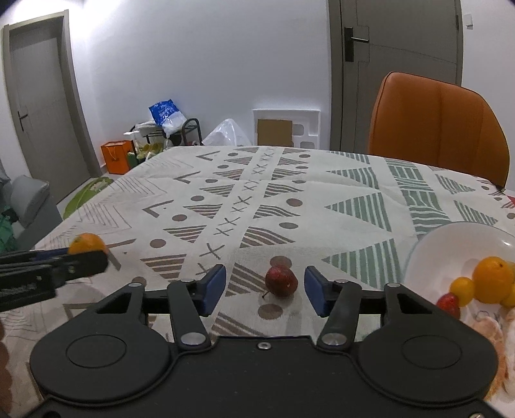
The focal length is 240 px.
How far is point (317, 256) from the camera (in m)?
0.206
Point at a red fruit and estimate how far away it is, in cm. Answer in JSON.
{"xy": [281, 282], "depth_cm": 17.3}
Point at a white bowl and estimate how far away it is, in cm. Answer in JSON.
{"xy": [449, 253], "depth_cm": 16.2}
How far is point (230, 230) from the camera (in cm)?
24.0
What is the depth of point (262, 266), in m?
0.203
